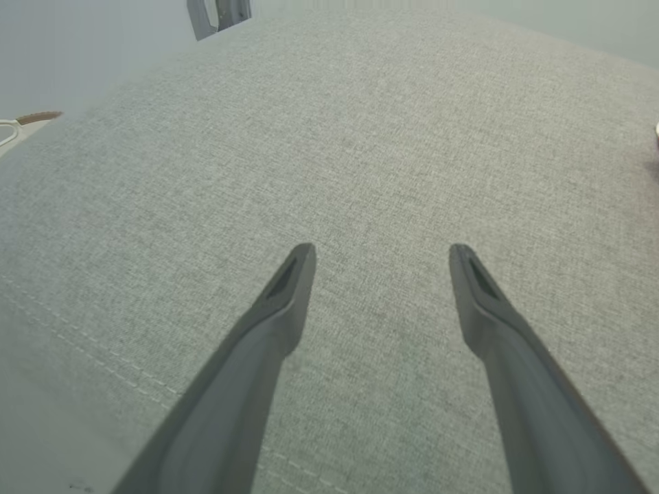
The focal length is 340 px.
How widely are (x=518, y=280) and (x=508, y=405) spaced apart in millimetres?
84

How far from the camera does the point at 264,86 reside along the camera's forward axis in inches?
8.62

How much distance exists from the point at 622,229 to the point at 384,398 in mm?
142

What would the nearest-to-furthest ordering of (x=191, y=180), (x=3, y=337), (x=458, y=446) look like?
(x=458, y=446) → (x=3, y=337) → (x=191, y=180)

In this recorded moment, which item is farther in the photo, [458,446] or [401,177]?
[401,177]

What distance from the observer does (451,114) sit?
199 millimetres

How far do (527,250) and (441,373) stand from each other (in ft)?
0.23

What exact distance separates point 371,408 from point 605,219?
0.14 metres

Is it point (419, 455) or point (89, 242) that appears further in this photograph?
point (89, 242)

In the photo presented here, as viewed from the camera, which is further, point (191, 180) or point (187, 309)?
point (191, 180)

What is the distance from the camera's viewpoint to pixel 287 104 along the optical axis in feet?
0.68

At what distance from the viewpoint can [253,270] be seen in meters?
0.15

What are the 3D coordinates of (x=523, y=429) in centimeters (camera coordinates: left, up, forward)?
(-3.7, -3.5, 6.1)

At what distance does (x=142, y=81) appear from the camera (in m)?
0.23

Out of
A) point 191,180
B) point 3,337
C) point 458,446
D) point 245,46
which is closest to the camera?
point 458,446

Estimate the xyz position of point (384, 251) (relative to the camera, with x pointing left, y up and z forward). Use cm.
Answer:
(-2.5, -0.2, 14.7)

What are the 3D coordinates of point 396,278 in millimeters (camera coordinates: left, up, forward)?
(-28, -14, 141)

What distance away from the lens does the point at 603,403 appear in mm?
110

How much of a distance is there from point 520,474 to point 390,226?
109 mm

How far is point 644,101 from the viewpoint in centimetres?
21.9

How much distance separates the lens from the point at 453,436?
4.37 inches

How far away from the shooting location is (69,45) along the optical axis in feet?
1.76

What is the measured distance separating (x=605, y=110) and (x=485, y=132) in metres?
0.10
